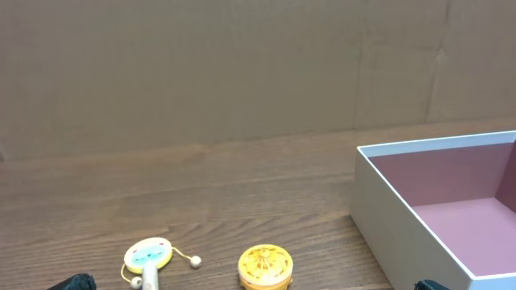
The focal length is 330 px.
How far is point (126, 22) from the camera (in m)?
0.508
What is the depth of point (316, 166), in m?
0.511
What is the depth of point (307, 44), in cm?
54.5
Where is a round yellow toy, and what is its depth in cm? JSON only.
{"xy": [265, 265], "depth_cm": 30.5}
